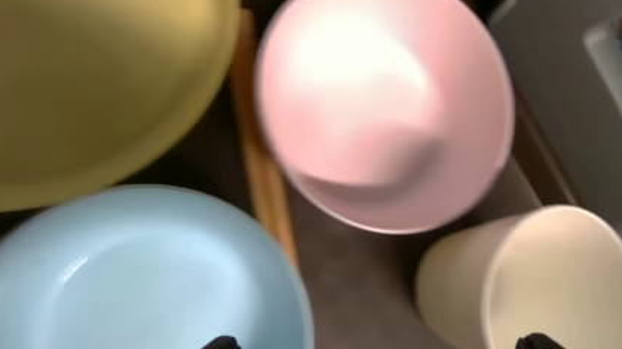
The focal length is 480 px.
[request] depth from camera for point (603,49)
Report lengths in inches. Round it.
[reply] Close to 9 inches.
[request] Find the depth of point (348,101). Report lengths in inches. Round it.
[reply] Roughly 10 inches from the viewpoint.
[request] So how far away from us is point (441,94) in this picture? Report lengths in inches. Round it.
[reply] Point (441,94) sits about 10 inches away.
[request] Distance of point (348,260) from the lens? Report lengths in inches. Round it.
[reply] 10 inches, roughly.
